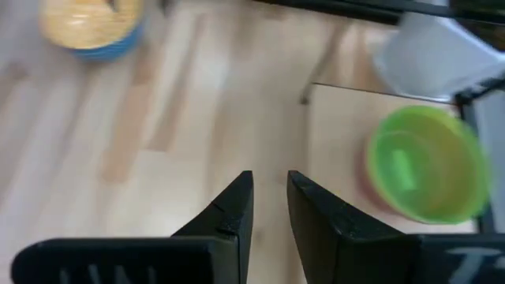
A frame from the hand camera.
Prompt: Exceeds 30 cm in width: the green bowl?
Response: no

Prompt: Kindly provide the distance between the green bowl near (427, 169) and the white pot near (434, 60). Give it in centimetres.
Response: 13.1

